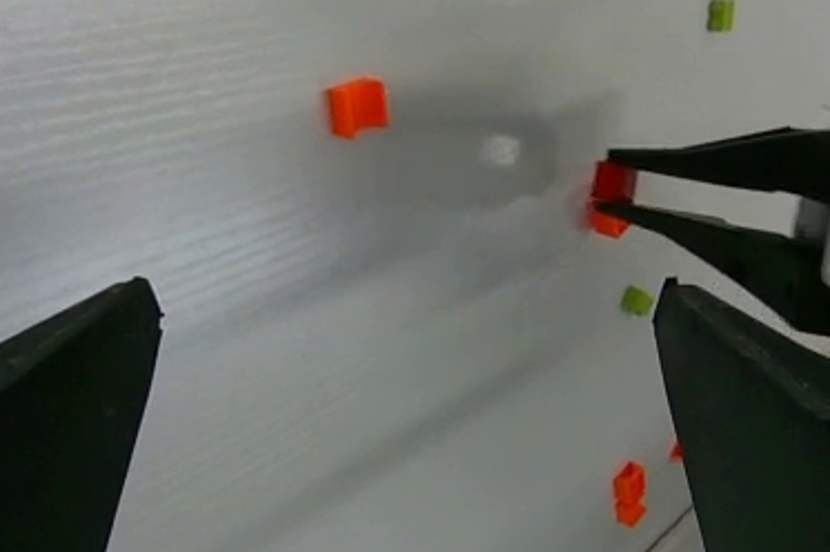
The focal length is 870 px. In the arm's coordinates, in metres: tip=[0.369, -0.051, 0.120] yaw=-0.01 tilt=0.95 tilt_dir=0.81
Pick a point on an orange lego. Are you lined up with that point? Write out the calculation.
Orange lego: pixel (357, 103)
Where the gripper would land if it went straight down: (111, 194)
Error right in the image: about 0.081 m
Error up in the image: about 0.017 m
Image right, in the arm's axes = (cos(yaw), sin(yaw)) = (cos(-0.01), sin(-0.01)) = (1.000, -0.010)
Image up, in the arm's axes = (-sin(yaw), cos(yaw)) = (0.010, 1.000)
Move = error right * image right + error up * image up = 0.081 * (1.000, -0.010) + 0.017 * (0.010, 1.000) = (0.081, 0.016) m
Goal = tip + move = (0.369, -0.051) + (0.081, 0.016) = (0.450, -0.035) m
Length of the move = sqrt(0.081^2 + 0.016^2) = 0.083 m
Lined up (within 0.02 m)? 0.083 >= 0.02, so no
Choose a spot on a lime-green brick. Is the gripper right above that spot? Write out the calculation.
Lime-green brick: pixel (635, 294)
Where the gripper would land if it went straight down: (111, 194)
Error right in the image: about 0.264 m
Error up in the image: about -0.096 m
Image right, in the arm's axes = (cos(yaw), sin(yaw)) = (cos(-0.01), sin(-0.01)) = (1.000, -0.010)
Image up, in the arm's axes = (-sin(yaw), cos(yaw)) = (0.010, 1.000)
Move = error right * image right + error up * image up = 0.264 * (1.000, -0.010) + (-0.096) * (0.010, 1.000) = (0.263, -0.099) m
Goal = tip + move = (0.369, -0.051) + (0.263, -0.099) = (0.632, -0.150) m
Length of the move = sqrt(0.263^2 + (-0.099)^2) = 0.281 m
Lined up (within 0.02 m)? 0.281 >= 0.02, so no
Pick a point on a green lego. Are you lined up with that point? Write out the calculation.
Green lego: pixel (724, 10)
Where the gripper would land if it went straight down: (111, 194)
Error right in the image: about 0.318 m
Error up in the image: about 0.042 m
Image right, in the arm's axes = (cos(yaw), sin(yaw)) = (cos(-0.01), sin(-0.01)) = (1.000, -0.010)
Image up, in the arm's axes = (-sin(yaw), cos(yaw)) = (0.010, 1.000)
Move = error right * image right + error up * image up = 0.318 * (1.000, -0.010) + 0.042 * (0.010, 1.000) = (0.318, 0.039) m
Goal = tip + move = (0.369, -0.051) + (0.318, 0.039) = (0.687, -0.012) m
Length of the move = sqrt(0.318^2 + 0.039^2) = 0.320 m
Lined up (within 0.02 m)? 0.320 >= 0.02, so no
